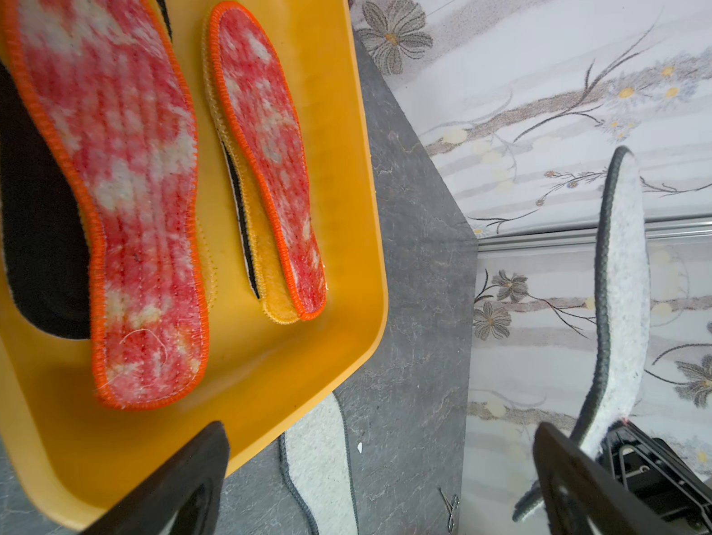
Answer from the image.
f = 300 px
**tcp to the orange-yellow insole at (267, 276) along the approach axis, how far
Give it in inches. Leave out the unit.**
6.0

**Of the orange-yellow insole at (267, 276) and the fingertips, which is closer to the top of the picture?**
the orange-yellow insole at (267, 276)

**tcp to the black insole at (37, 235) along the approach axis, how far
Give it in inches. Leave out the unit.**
3.1

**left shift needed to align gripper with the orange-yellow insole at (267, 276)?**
yep

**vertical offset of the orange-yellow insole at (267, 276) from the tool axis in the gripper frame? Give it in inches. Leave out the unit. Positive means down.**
1.1

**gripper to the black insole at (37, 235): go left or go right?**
left

